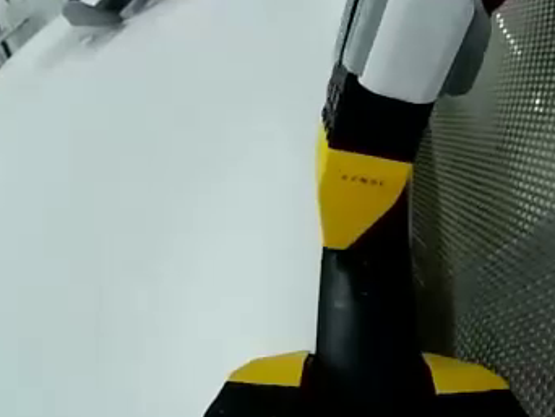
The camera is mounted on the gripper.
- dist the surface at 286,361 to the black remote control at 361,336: 2.5 centimetres
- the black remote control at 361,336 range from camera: 10.3 centimetres
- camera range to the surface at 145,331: 15.5 centimetres
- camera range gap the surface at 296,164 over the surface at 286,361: 8.9 centimetres
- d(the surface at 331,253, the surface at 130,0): 60.0 centimetres
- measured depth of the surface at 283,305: 14.7 centimetres
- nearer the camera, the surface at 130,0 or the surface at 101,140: the surface at 101,140
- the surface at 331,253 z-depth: 11.7 centimetres
